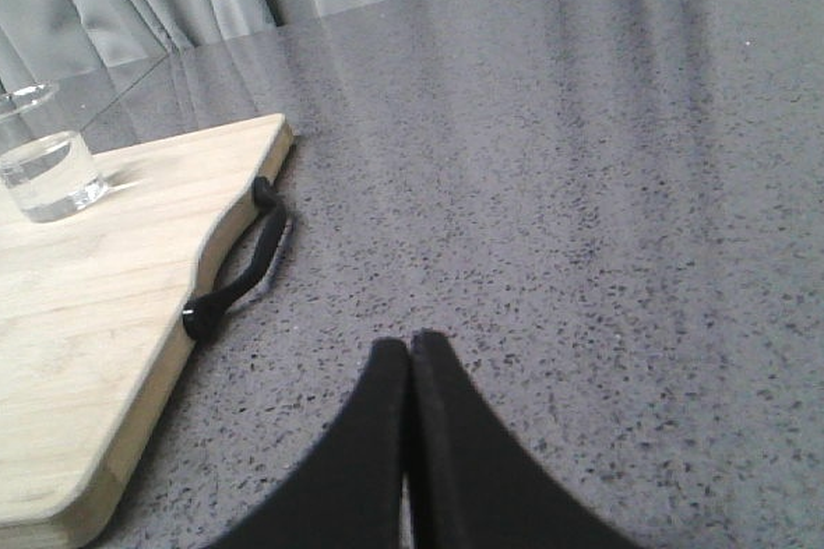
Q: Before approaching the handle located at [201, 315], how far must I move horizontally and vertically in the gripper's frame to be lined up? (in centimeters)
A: Left by 7.6 centimeters and down by 5.6 centimeters.
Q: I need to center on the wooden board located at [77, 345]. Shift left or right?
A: Left.
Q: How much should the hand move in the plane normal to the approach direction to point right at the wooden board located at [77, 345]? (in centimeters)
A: Left by 12.0 centimeters and down by 6.5 centimeters.
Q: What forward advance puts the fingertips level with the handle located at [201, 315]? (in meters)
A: 0.121 meters.
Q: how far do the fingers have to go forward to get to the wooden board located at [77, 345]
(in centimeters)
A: 11.5 centimeters.
